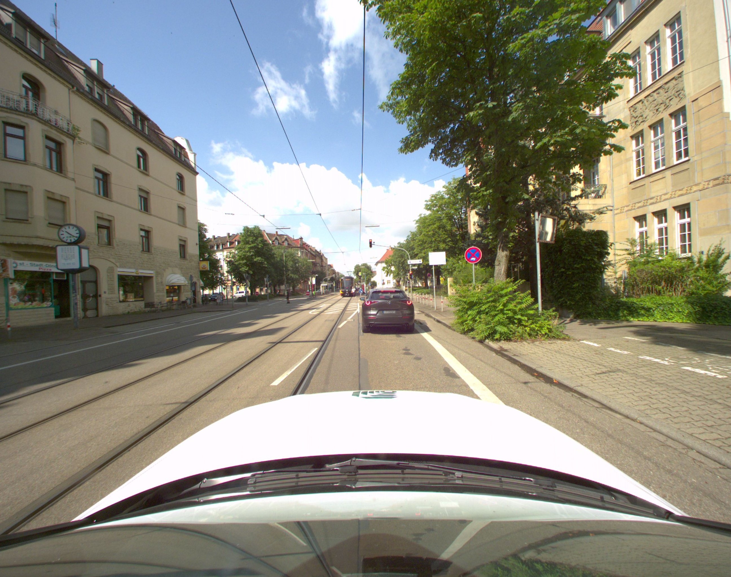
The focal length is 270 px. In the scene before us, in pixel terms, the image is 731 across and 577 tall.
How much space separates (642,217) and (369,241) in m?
20.2

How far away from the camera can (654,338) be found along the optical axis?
6.25 metres

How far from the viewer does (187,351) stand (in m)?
7.26

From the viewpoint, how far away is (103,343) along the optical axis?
32.5 ft

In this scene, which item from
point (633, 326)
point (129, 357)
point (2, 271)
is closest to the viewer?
point (129, 357)

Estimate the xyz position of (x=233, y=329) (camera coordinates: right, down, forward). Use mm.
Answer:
(-5669, 1745, 11355)

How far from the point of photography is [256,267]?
48310mm

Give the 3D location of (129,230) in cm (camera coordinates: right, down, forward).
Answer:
(-1937, -447, 2192)

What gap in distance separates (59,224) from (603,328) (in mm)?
26457

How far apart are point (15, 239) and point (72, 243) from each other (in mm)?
3858

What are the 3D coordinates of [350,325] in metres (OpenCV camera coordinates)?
(-0.83, 1.58, 11.27)

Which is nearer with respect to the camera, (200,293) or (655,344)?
(655,344)

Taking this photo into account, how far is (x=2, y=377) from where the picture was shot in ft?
18.7

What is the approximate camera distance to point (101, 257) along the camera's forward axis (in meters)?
19.4

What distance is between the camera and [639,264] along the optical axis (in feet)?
39.5

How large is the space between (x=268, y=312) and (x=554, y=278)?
1801 centimetres

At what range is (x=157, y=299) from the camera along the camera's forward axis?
24640 mm

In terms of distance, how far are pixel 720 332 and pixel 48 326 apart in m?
26.9

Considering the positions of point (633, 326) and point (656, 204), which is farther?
point (656, 204)

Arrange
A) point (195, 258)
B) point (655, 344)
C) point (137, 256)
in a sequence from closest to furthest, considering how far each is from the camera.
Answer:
point (655, 344), point (137, 256), point (195, 258)

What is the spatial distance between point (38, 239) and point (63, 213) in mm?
2328

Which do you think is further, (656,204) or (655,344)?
(656,204)

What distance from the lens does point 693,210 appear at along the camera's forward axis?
36.8 ft
